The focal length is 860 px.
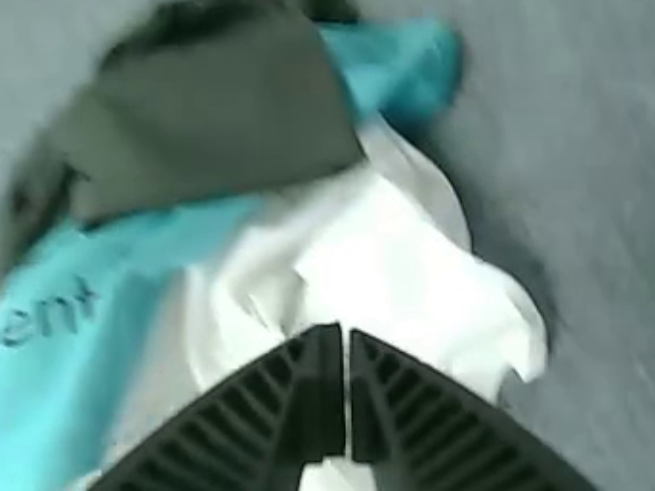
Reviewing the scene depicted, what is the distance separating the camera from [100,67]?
363 mm

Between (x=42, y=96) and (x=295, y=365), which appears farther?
(x=42, y=96)

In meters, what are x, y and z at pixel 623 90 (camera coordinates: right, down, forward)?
(0.121, -0.063, 0.342)

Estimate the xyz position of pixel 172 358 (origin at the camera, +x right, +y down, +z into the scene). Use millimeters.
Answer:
(-53, 39, 304)

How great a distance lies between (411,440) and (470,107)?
278mm

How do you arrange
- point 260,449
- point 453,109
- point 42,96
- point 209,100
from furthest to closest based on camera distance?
1. point 42,96
2. point 453,109
3. point 209,100
4. point 260,449

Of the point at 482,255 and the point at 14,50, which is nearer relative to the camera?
the point at 482,255

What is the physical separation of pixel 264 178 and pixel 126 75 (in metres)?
0.070

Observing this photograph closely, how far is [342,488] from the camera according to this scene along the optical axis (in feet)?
1.025

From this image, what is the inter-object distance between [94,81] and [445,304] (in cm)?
15.7

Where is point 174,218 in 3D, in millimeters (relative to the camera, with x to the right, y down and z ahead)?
(-53, -9, 302)

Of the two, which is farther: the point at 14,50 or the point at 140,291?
the point at 14,50

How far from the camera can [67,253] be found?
0.308m

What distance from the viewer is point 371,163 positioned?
323 millimetres

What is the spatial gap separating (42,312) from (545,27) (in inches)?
9.12

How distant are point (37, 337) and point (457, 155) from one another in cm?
17.9

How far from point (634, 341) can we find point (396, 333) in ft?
0.291

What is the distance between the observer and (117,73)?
331 mm

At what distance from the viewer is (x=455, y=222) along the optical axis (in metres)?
0.347

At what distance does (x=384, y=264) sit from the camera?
1.002 ft

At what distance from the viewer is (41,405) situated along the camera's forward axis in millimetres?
275

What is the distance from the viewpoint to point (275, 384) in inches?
4.62

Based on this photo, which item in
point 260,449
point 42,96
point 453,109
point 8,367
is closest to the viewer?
point 260,449
